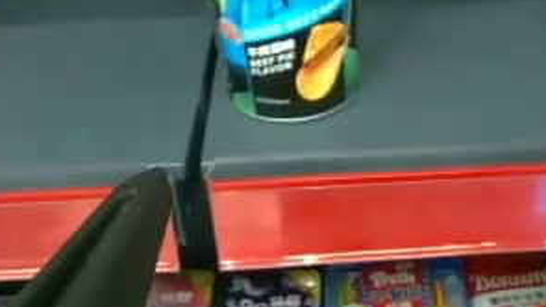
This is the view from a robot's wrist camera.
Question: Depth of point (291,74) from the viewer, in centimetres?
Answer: Point (291,74) sits about 26.8 centimetres away.

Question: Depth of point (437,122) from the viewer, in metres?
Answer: About 0.270 metres from the camera.

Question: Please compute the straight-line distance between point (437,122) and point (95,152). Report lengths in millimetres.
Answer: It comes to 153 millimetres.

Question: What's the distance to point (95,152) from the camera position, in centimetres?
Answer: Point (95,152) sits about 28.2 centimetres away.

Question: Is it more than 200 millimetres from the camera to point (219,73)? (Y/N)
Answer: Y

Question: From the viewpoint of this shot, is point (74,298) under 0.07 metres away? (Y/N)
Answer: N

